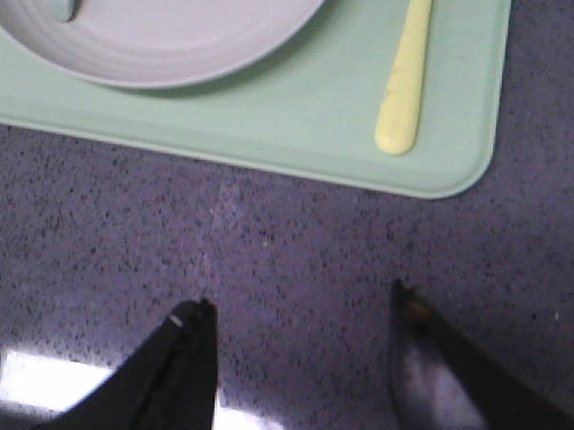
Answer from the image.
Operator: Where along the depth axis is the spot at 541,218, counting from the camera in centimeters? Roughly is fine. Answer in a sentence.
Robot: In camera coordinates, the spot at 541,218 has a depth of 30 centimetres.
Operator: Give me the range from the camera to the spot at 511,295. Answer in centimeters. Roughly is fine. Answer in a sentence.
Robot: The estimated depth of the spot at 511,295 from the camera is 29 centimetres.
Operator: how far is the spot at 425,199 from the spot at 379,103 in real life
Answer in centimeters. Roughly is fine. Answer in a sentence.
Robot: Taking depth into account, the spot at 379,103 and the spot at 425,199 are 6 centimetres apart.
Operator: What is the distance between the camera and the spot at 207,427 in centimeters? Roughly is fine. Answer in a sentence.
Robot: The depth at the spot at 207,427 is 11 centimetres.
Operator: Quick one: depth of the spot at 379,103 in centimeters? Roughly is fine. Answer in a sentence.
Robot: The depth at the spot at 379,103 is 32 centimetres.
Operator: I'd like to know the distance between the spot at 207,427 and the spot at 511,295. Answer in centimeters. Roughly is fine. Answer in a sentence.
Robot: The direct distance between the spot at 207,427 and the spot at 511,295 works out to 23 centimetres.
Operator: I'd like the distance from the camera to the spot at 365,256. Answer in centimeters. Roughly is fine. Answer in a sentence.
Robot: The spot at 365,256 lies at roughly 30 centimetres from the camera.
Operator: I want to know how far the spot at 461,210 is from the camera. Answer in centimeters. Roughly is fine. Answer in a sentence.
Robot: Relative to the camera, the spot at 461,210 sits at a depth of 30 centimetres.
